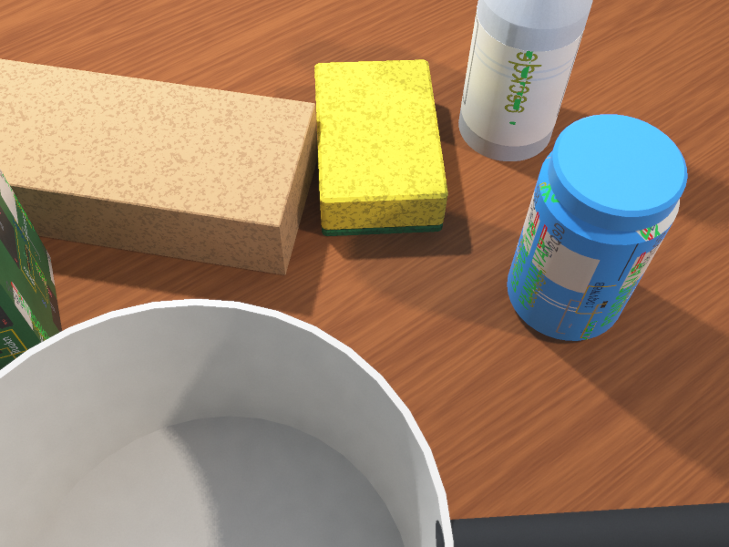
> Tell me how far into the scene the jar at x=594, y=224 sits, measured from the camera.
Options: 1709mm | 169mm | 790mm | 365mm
365mm
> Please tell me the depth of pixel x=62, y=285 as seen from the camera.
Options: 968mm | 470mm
470mm
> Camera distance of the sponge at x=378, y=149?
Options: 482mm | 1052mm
482mm
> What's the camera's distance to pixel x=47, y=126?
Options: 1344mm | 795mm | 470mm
470mm
